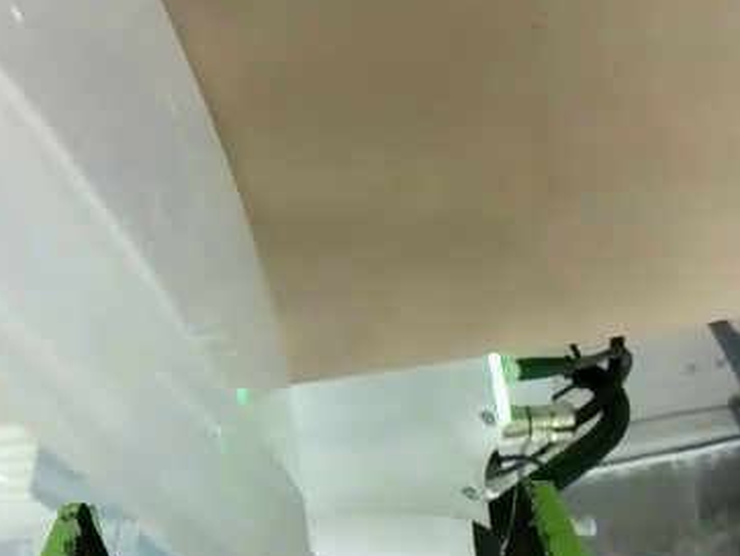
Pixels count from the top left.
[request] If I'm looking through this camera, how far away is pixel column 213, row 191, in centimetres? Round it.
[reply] 15 centimetres
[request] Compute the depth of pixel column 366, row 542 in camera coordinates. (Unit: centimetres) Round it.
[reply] 30 centimetres
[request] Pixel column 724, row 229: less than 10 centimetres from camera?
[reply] no
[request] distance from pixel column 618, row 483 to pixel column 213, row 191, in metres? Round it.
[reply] 2.65 metres
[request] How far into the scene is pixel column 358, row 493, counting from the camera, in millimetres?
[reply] 310 millimetres
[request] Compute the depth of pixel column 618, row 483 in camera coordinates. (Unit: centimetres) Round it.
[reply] 251 centimetres
